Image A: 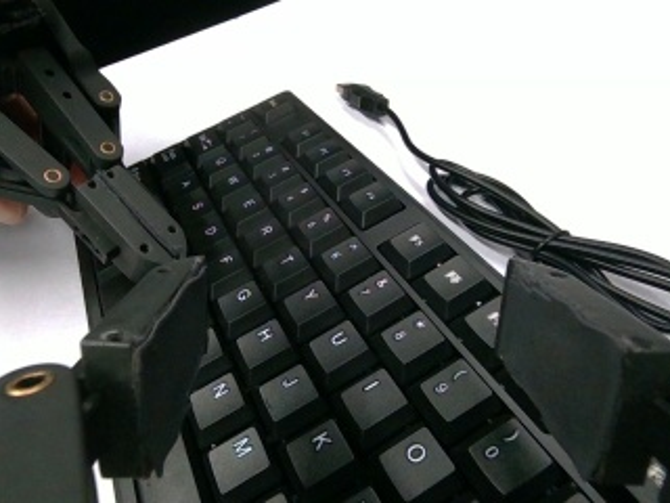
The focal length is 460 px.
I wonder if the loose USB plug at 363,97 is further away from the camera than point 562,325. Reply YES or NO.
YES
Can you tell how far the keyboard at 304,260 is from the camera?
15.9 centimetres
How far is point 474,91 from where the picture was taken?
25.1 centimetres
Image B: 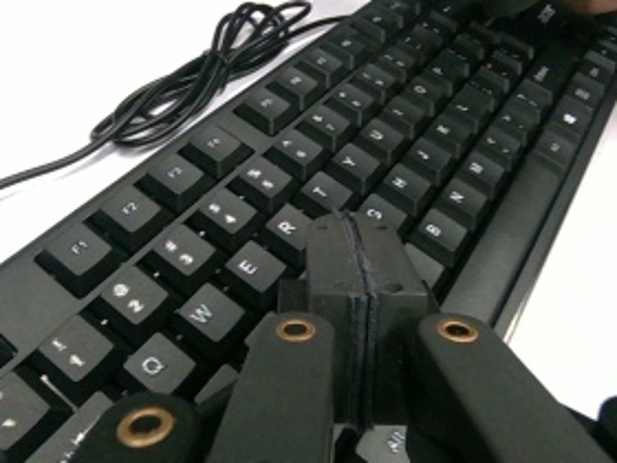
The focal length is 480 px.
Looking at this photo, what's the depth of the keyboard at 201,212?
14.8 centimetres
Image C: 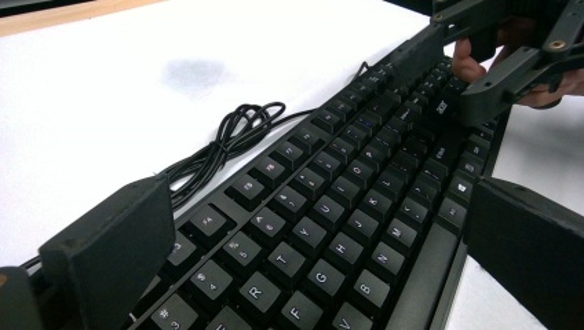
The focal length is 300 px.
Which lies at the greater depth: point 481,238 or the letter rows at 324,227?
the letter rows at 324,227
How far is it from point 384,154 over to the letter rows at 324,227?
7.5 centimetres
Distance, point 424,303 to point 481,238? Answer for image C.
7.6 centimetres
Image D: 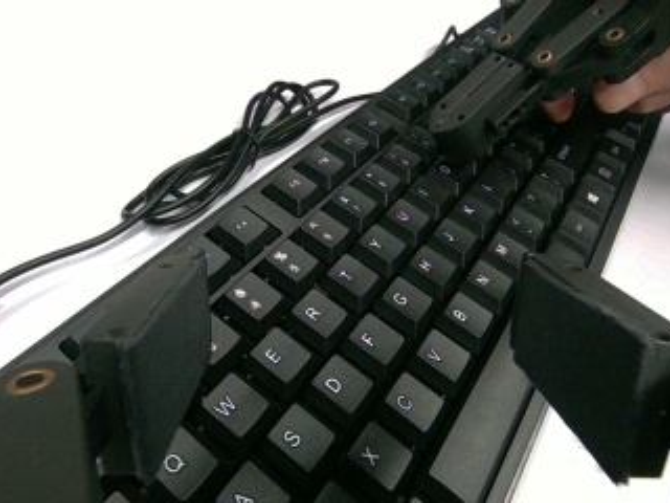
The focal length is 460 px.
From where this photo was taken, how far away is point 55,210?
17.7 centimetres
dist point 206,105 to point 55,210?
9.4 centimetres
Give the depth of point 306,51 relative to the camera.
28.5 centimetres
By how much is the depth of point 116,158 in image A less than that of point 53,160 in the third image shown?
3.0 centimetres
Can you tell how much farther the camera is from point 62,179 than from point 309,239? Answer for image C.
2.9 centimetres
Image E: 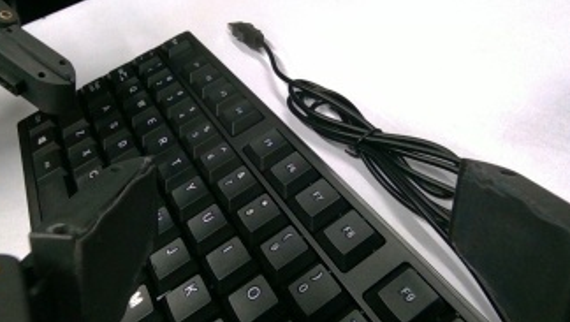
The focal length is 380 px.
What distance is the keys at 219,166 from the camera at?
17.2 centimetres
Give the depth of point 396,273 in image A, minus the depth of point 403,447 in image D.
2.8 centimetres
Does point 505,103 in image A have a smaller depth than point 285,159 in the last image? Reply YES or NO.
NO
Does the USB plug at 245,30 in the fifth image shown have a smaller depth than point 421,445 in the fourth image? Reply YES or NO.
NO
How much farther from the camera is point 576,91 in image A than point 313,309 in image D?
9.2 centimetres
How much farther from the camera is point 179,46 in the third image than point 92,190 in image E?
23.3 centimetres
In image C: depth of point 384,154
20.2 centimetres
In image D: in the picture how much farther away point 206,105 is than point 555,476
9.4 centimetres
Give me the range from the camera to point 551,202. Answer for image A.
18.8 centimetres
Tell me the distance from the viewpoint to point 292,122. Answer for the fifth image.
21.2 centimetres
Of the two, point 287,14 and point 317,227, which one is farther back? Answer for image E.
point 287,14
